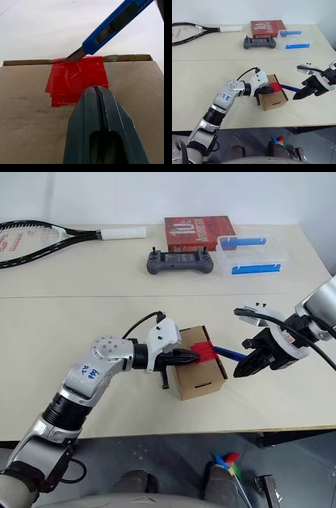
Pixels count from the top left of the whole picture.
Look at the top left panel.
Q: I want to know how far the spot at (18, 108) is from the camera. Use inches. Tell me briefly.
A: About 4.0 inches from the camera.
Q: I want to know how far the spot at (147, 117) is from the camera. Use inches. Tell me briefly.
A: About 3.6 inches from the camera.
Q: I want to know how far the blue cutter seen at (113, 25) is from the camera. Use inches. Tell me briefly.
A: About 4.0 inches from the camera.
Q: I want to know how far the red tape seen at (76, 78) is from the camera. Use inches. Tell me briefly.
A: About 4.5 inches from the camera.
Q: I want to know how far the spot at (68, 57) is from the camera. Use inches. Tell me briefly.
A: About 5.1 inches from the camera.
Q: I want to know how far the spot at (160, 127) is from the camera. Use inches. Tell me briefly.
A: About 3.4 inches from the camera.
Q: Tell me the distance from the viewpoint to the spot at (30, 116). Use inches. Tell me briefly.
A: 3.8 inches from the camera.
